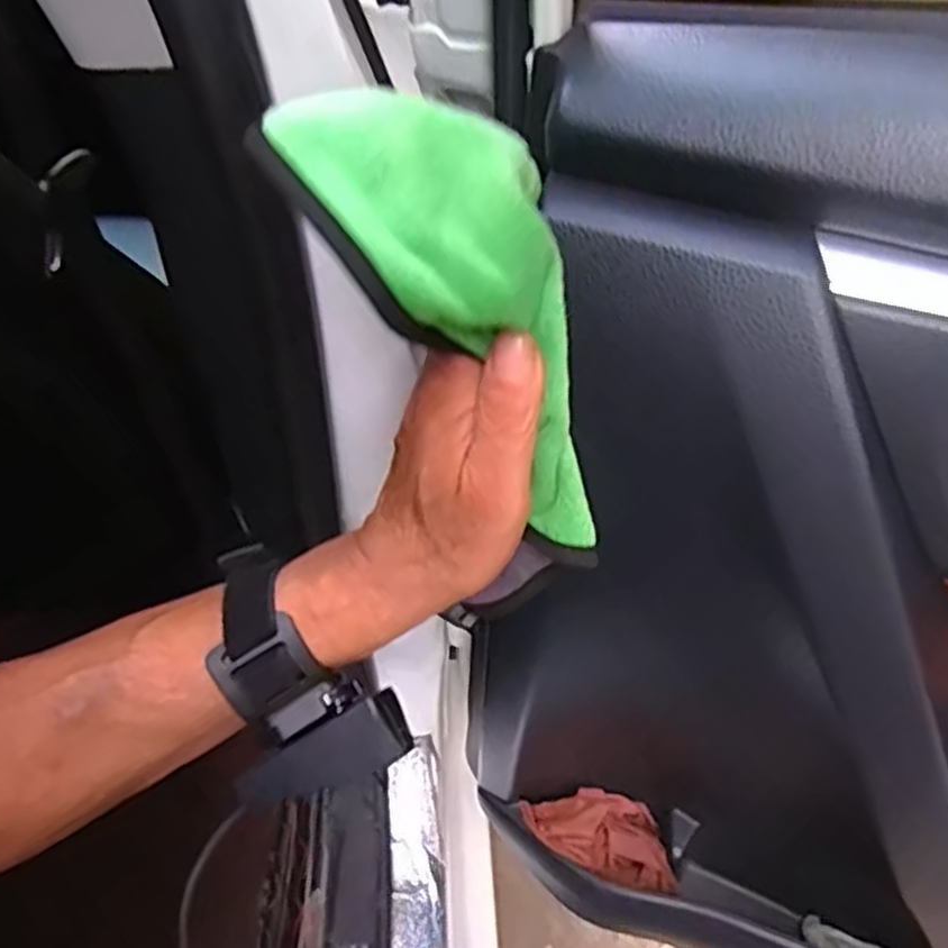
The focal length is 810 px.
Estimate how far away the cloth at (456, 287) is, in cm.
29.8
